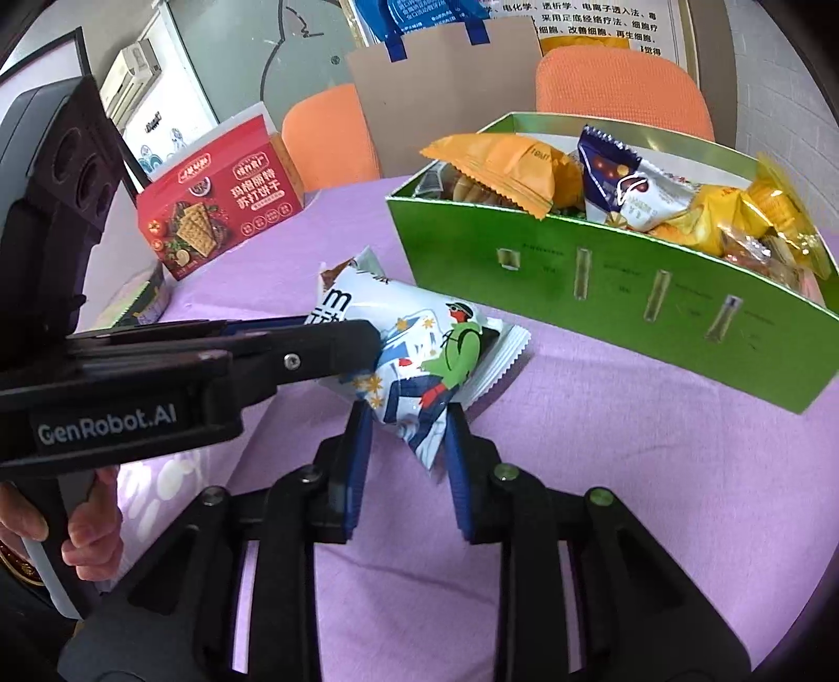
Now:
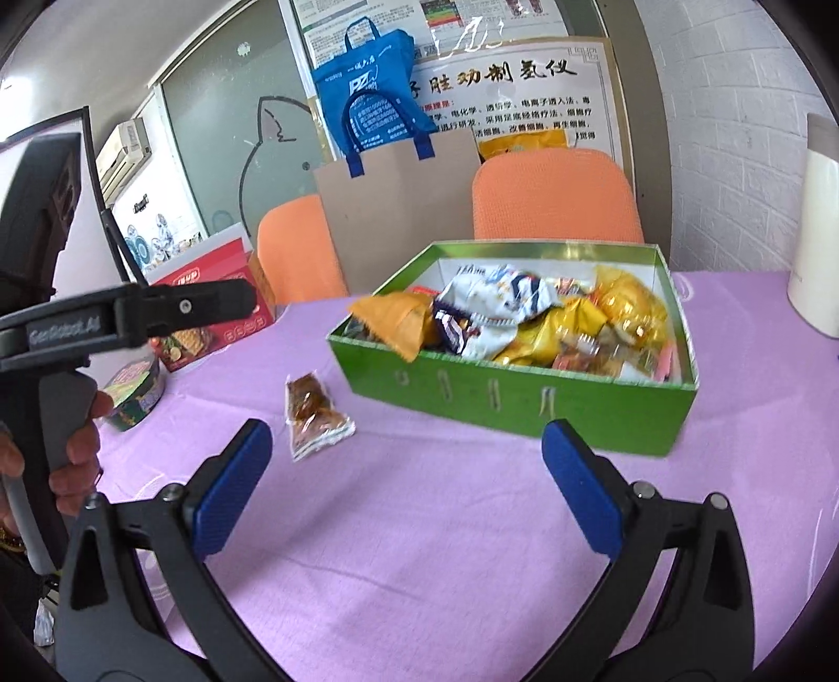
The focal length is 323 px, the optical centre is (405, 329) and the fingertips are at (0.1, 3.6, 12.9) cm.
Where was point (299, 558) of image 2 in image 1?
[347, 551]
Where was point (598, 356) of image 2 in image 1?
[767, 268]
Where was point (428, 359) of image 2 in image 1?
[565, 223]
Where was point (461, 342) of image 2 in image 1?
[619, 196]
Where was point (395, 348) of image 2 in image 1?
[511, 200]
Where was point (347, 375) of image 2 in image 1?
[409, 259]
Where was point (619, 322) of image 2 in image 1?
[781, 232]
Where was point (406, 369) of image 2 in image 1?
[519, 242]
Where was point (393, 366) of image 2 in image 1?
[496, 240]
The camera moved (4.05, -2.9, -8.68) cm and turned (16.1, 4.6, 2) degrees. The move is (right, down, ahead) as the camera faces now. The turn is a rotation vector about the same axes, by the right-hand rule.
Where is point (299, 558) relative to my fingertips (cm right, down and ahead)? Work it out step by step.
Match in image 1: (347, 551)
Lens distortion: too large to triangulate
Depth ≈ 16.9 cm
Right of the camera ≈ -7.1 cm
Down from the camera ≈ 15.4 cm
From the fingertips = (right, down, depth) − fingertips = (-7.1, 15.4, 16.9) − (0.1, 3.6, 12.9) = (-7.2, 11.8, 4.0) cm
Between the fingers? no
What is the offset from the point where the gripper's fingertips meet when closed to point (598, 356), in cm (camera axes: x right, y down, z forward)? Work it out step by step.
Match in image 1: (767, 268)
Lens distortion: too large to triangulate
Depth ≈ 18.4 cm
Right of the camera ≈ 12.6 cm
Down from the camera ≈ 1.7 cm
From the fingertips = (right, down, depth) − fingertips = (12.6, 1.7, 18.4) − (0.1, 3.6, 12.9) = (12.5, -1.9, 5.5) cm
Between the fingers? no
